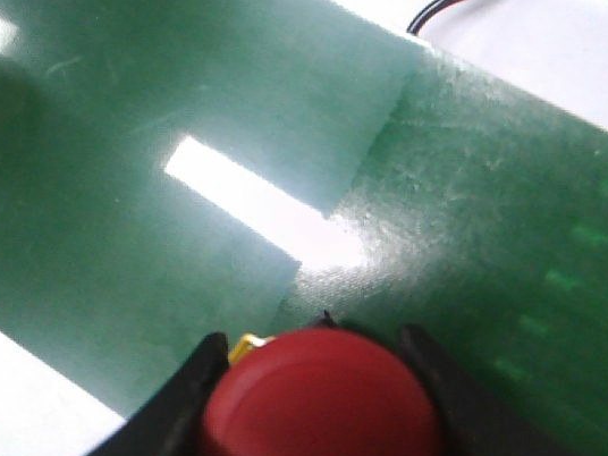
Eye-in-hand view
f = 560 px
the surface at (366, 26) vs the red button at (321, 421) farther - the surface at (366, 26)
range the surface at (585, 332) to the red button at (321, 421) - 11.1 centimetres
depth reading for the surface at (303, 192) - 17.4 centimetres
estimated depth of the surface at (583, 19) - 23.8 centimetres
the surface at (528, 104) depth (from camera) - 16.6 centimetres
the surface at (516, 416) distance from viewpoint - 8.0 centimetres
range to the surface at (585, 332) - 15.8 centimetres
